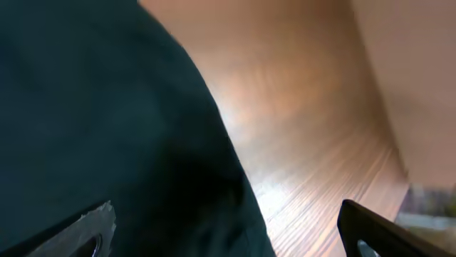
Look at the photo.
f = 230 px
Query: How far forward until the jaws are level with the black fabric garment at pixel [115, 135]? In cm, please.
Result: 13.3 centimeters or so.
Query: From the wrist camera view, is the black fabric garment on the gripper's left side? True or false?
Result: true
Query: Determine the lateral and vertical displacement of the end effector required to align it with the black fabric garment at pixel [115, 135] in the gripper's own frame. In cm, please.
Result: It's 11.3 centimeters left and 3.5 centimeters down in the gripper's frame.
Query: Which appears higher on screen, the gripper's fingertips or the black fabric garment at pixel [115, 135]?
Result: In the picture, the black fabric garment at pixel [115, 135] appears higher than the gripper's fingertips.
